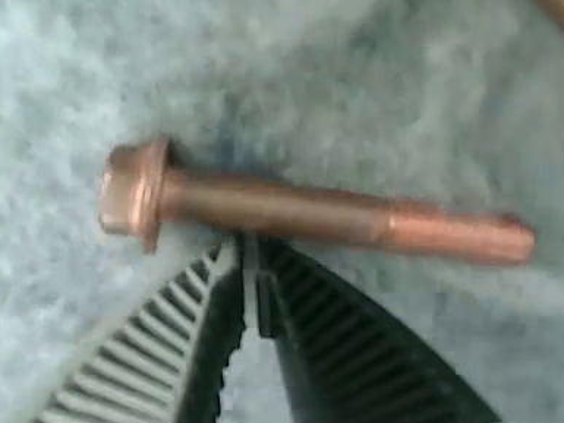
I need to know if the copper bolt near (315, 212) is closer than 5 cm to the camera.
Nope
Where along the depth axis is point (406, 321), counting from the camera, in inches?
5.9 in
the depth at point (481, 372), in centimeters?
15.3 cm
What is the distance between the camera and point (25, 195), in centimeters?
13.9 cm
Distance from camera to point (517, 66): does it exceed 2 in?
Yep
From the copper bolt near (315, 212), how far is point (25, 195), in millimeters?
60 mm
